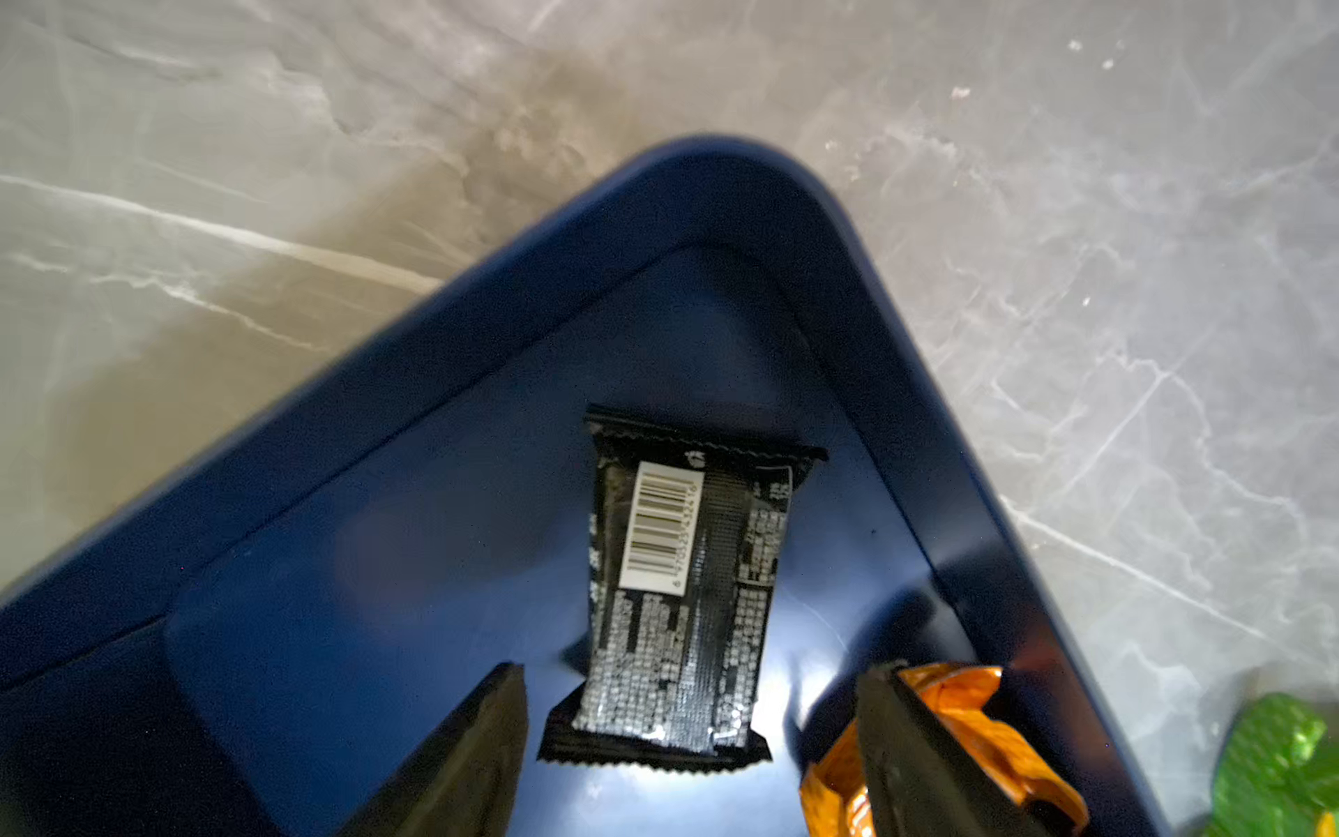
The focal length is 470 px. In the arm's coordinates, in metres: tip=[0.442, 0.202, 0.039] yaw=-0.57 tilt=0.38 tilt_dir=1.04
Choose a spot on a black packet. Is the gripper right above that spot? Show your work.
Black packet: pixel (681, 572)
Where the gripper would land: (681, 650)
Error right in the picture ≈ 0.000 m
Error up in the picture ≈ 0.017 m
Picture right, in the arm's axes = (cos(yaw), sin(yaw)) = (cos(-0.57), sin(-0.57)) = (0.842, -0.540)
Picture up, in the arm's axes = (-sin(yaw), cos(yaw)) = (0.540, 0.842)
Move = error right × picture right + error up × picture up = 0.000 × (0.842, -0.540) + 0.017 × (0.540, 0.842) = (0.009, 0.014) m
Goal = tip + move = (0.442, 0.202) + (0.009, 0.014) = (0.451, 0.216) m
Length of the move = √(0.009² + 0.014²) = 0.017 m
Lined up (within 0.02 m)? 0.017 < 0.02, so yes
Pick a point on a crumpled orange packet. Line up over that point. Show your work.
Crumpled orange packet: pixel (971, 717)
Where the gripper would land: (681, 650)
Error right in the picture ≈ 0.069 m
Error up in the picture ≈ -0.017 m
Picture right, in the arm's axes = (cos(yaw), sin(yaw)) = (cos(-0.57), sin(-0.57)) = (0.842, -0.540)
Picture up, in the arm's axes = (-sin(yaw), cos(yaw)) = (0.540, 0.842)
Move = error right × picture right + error up × picture up = 0.069 × (0.842, -0.540) + (-0.017) × (0.540, 0.842) = (0.049, -0.052) m
Goal = tip + move = (0.442, 0.202) + (0.049, -0.052) = (0.491, 0.150) m
Length of the move = √(0.049² + (-0.052)²) = 0.071 m
Lined up before the move (within 0.02 m)? 0.071 ≥ 0.02, so no
